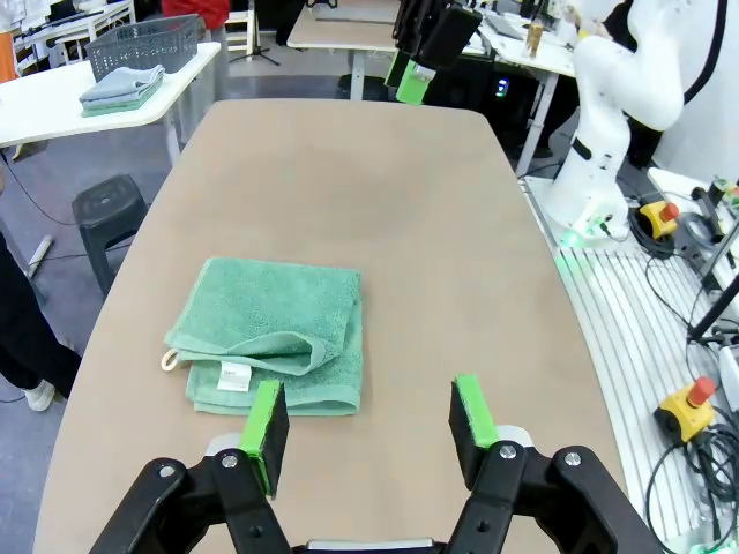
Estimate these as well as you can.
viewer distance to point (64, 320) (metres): 1.463
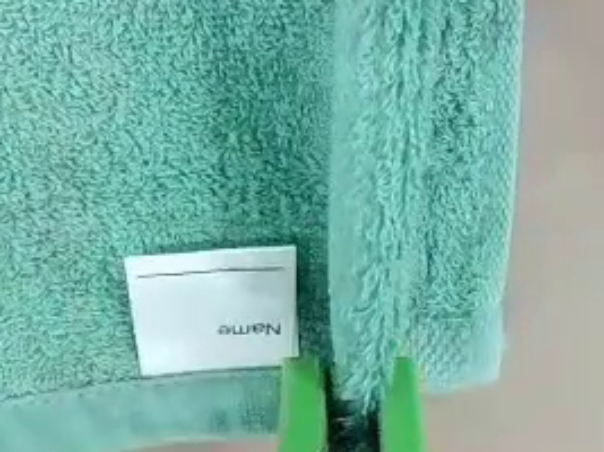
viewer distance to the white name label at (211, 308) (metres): 0.151
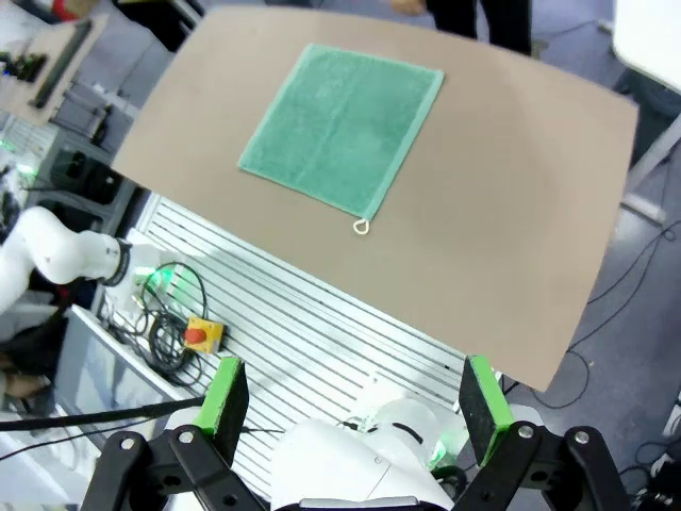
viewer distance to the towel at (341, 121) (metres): 0.754
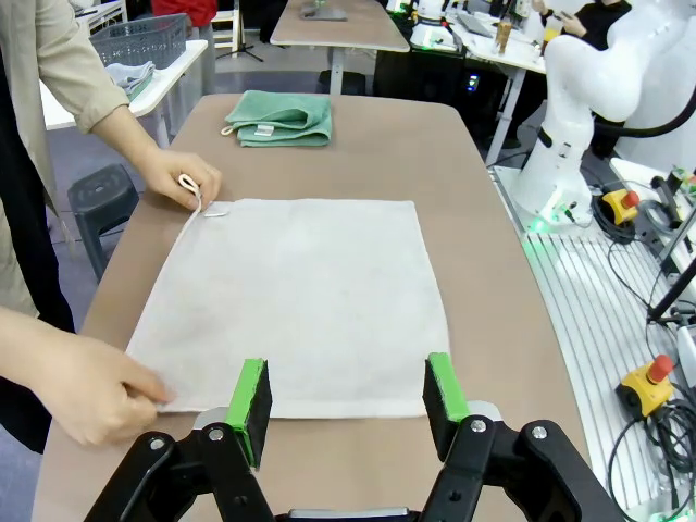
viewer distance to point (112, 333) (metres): 0.410
